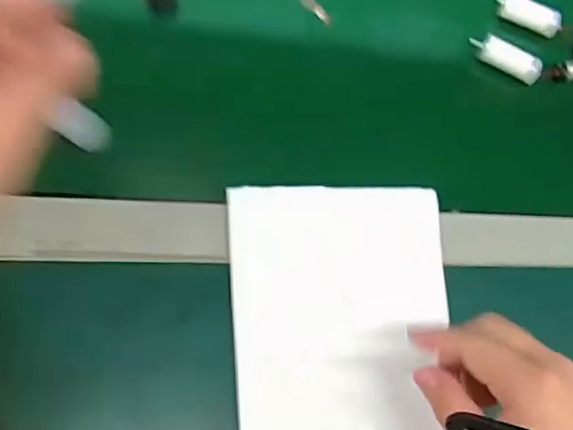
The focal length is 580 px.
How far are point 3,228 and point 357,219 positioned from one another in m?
0.219

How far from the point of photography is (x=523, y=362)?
0.919ft

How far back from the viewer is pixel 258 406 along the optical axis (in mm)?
379

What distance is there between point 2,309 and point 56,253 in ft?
0.164

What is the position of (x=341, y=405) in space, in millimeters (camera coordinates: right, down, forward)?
(38, 130, 377)

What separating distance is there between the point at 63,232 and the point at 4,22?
0.145 metres

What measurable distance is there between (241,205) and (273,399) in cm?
13.2

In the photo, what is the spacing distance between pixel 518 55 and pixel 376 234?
0.678 feet

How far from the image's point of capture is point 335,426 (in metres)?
0.374

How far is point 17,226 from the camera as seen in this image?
400 mm

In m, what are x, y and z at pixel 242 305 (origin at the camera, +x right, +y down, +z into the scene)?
(-0.026, 0.063, 0.397)

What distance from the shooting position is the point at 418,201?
0.425 m

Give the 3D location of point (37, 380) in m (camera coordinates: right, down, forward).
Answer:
(-0.156, 0.111, 0.406)

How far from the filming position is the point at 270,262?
0.405m

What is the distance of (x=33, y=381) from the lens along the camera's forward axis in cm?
40.6

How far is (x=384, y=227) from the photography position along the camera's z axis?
0.415 m

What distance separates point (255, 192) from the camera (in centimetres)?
42.0

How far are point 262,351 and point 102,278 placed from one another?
0.131 metres
